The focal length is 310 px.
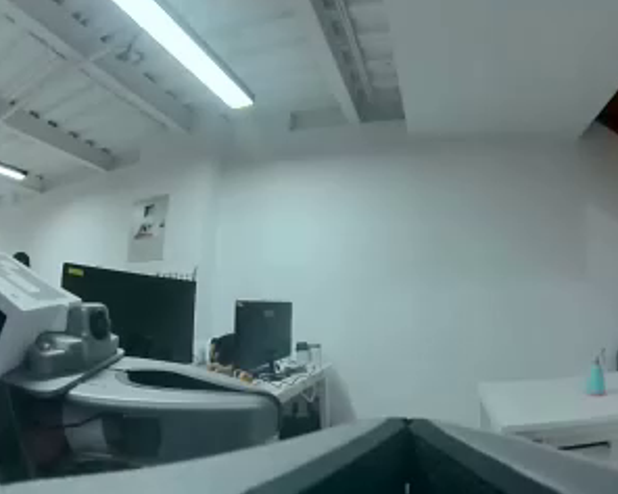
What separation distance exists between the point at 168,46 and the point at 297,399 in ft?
7.43

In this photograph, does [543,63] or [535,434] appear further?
[543,63]

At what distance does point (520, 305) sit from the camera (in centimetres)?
184.2

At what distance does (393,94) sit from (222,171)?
166.7 centimetres

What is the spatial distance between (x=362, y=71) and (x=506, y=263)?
178.5 centimetres

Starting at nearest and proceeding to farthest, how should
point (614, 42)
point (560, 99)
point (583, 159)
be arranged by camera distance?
1. point (614, 42)
2. point (560, 99)
3. point (583, 159)

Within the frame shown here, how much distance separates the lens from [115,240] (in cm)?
307.1

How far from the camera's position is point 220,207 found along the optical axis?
2.91 m

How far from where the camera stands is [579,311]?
1.66 meters

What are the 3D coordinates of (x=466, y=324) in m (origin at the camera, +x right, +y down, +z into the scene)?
(1.078, 0.551, 1.971)

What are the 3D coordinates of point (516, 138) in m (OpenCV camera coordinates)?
(1.575, -0.892, 2.043)

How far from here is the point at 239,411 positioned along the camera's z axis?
148 millimetres

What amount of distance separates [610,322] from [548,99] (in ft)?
5.55

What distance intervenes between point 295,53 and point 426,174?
1318mm

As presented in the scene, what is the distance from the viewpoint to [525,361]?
176.3 cm

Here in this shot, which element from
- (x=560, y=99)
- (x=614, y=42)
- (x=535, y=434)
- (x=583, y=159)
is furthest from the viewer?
(x=583, y=159)

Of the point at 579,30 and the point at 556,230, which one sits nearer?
the point at 579,30

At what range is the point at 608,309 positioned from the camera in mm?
1567

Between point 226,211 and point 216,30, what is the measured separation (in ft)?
4.76

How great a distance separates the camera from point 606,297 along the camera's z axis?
1588mm

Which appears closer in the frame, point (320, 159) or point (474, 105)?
point (474, 105)

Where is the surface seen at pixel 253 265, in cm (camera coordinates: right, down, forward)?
(-45.7, 15.2, 268.0)

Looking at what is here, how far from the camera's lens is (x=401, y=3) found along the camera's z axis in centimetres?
120.7
